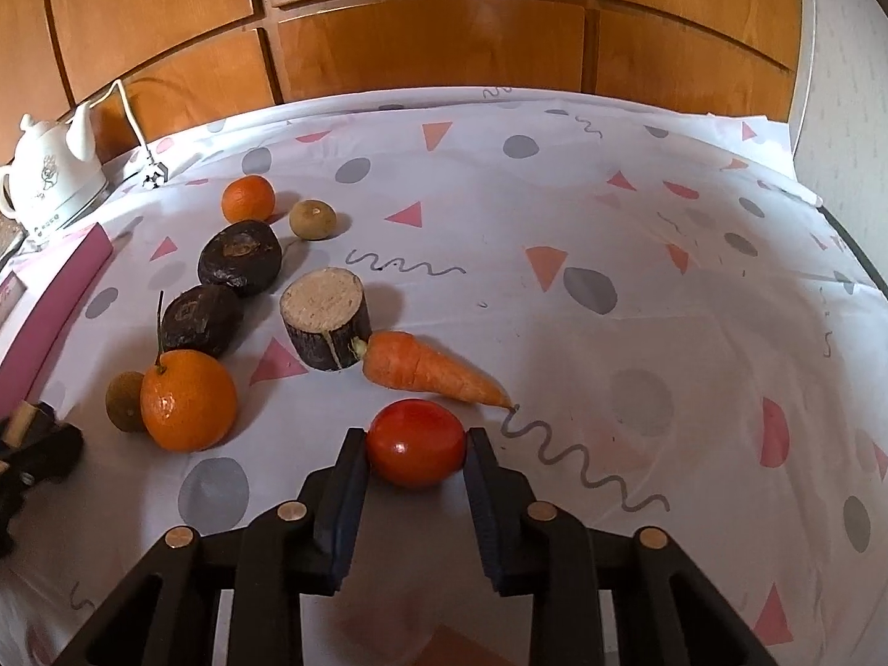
If the tomato at x=414, y=442 and the big orange at x=250, y=197 were swept rightward together in the camera's view, which of the big orange at x=250, y=197 or the tomato at x=414, y=442 would be at the back, liable to be bumped from behind?
(a) the tomato
(b) the big orange
Answer: b
If I want a cropped picture showing the big orange at x=250, y=197 without the carrot at x=394, y=359, should I cut from the right or left side?
(a) right
(b) left
Answer: a
